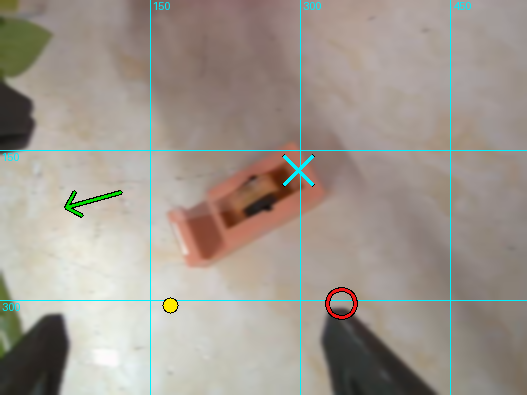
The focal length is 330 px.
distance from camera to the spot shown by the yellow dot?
0.299 m
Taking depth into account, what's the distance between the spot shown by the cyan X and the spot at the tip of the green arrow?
0.241 m
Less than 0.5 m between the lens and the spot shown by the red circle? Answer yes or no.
Yes
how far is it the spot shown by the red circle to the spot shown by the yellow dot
0.144 m
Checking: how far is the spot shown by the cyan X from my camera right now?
0.260 m
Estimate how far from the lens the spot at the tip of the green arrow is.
0.316 m
